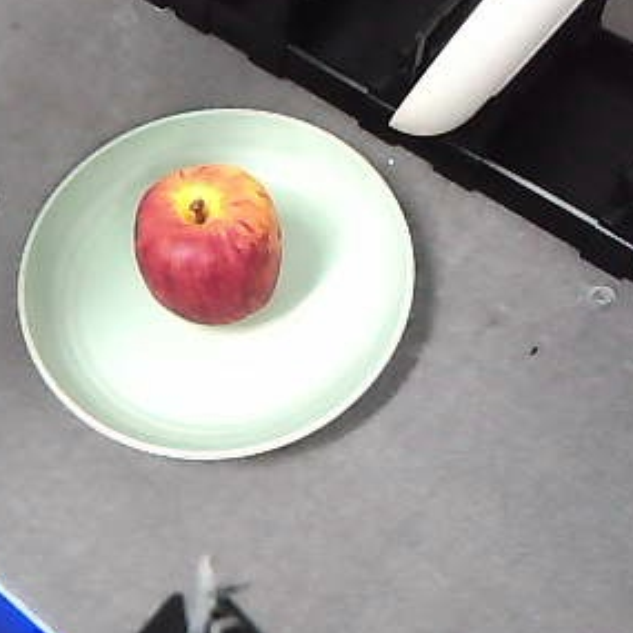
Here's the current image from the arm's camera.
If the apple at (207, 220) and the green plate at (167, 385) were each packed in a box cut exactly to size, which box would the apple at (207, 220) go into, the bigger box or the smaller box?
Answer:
The smaller box
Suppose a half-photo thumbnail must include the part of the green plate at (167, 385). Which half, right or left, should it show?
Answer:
Left
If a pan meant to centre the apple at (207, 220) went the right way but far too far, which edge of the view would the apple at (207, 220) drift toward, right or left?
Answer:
Right
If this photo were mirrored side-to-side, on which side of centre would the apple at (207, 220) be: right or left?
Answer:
Right
